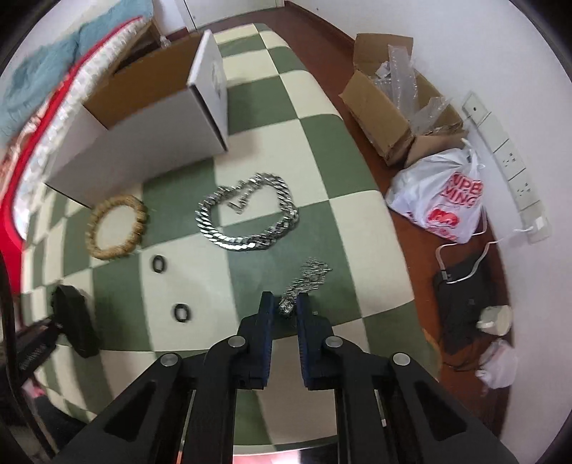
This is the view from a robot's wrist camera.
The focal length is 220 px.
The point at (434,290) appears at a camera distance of 0.52 metres.
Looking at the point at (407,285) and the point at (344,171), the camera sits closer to the point at (407,285).
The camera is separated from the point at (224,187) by 0.16 metres.
